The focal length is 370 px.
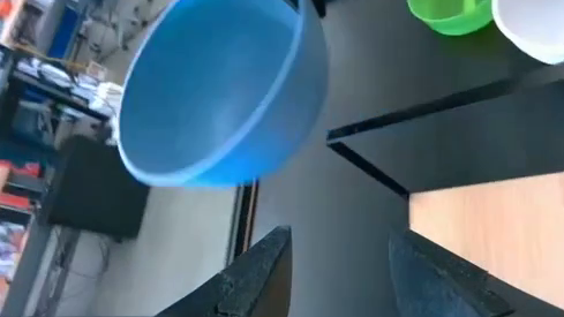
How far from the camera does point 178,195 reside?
103.22 inches

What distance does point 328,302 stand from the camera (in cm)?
42.7

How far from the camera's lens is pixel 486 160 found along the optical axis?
0.36m

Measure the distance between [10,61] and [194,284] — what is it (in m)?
2.21

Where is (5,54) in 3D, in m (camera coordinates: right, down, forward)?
(-2.001, -0.748, 2.869)

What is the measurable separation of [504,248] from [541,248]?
26 mm

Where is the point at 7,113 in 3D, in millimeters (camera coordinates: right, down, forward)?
(-2107, -342, 3020)

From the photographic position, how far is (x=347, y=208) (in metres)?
0.46

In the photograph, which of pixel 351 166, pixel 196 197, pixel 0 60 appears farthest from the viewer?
pixel 0 60

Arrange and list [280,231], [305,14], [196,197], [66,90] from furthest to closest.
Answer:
[66,90] > [196,197] > [305,14] > [280,231]

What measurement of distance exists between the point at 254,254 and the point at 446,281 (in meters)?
0.04

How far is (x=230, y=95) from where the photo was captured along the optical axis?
266 millimetres

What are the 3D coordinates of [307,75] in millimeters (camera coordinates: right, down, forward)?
(13, -41, 187)

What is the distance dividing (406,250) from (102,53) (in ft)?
16.89

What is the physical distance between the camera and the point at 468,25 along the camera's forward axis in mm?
410

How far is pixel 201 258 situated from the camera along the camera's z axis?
220.0cm

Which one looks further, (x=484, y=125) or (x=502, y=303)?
(x=484, y=125)

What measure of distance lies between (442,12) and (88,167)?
2647 millimetres

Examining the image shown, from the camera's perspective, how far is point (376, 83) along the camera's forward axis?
0.49 meters

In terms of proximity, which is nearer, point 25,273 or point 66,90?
point 25,273

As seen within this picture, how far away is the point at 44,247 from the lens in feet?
8.55

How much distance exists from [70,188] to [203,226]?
947 mm

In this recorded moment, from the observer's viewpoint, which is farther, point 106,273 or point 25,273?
point 106,273
